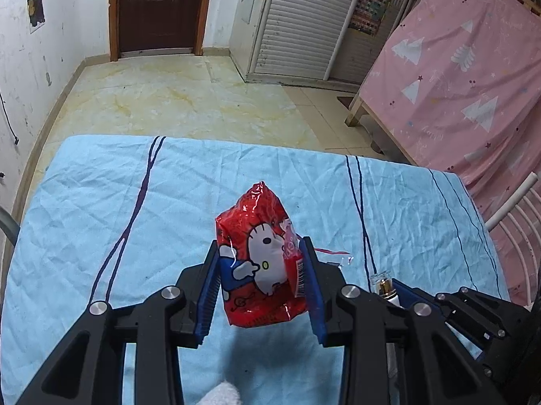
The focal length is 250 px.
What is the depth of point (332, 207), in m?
0.222
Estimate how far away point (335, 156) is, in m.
0.271
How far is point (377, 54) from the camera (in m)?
1.973
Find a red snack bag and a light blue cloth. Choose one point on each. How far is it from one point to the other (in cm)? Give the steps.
Red snack bag: pixel (260, 255), depth: about 10.2 cm
Light blue cloth: pixel (286, 379), depth: about 12.1 cm
Difference in the image plane: about 9.6 cm
Depth difference = 12.1 - 10.2 = 1.9 cm
Total distance = sqrt(difference in the image plane^2 + depth difference^2) = sqrt(9.6^2 + 1.9^2) = 9.8 cm
